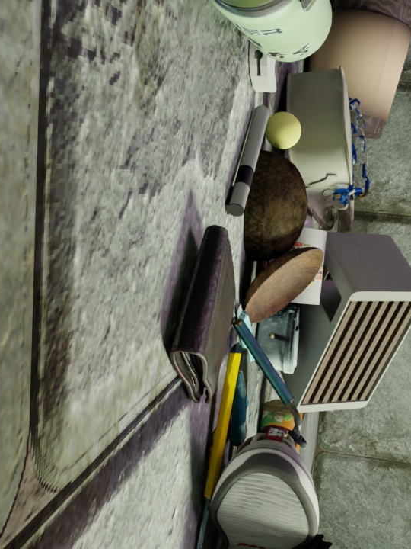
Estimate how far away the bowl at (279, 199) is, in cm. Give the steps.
Edge pixels: (281, 154), (254, 261)
Real span across the view ≈ 12.0 cm
Span in pixels = √((281 − 254)² + (261 − 154)²) = 110 px
Focal length ≈ 700 px
Depth = focal length × real span ÷ span in pixels = 700 × 12.0 ÷ 110 = 76.4 cm
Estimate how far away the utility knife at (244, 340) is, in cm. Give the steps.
Edge pixels: (235, 310), (254, 361)
Real span across the view ≈ 5.9 cm
Span in pixels = √((254 − 235)² + (361 − 310)²) = 54 px
Depth = focal length × real span ÷ span in pixels = 700 × 5.9 ÷ 54 = 76.5 cm
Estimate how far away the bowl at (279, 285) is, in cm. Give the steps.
Edge pixels: (247, 313), (320, 249)
Real span across the view ≈ 10.7 cm
Span in pixels = √((320 − 247)² + (313 − 249)²) = 97 px
Depth = focal length × real span ÷ span in pixels = 700 × 10.7 ÷ 97 = 77.2 cm
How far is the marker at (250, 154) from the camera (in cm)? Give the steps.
Edge pixels: (262, 105), (232, 215)
Real span across the view ≈ 10.7 cm
Span in pixels = √((262 − 232)² + (215 − 105)²) = 114 px
Depth = focal length × real span ÷ span in pixels = 700 × 10.7 ÷ 114 = 65.7 cm
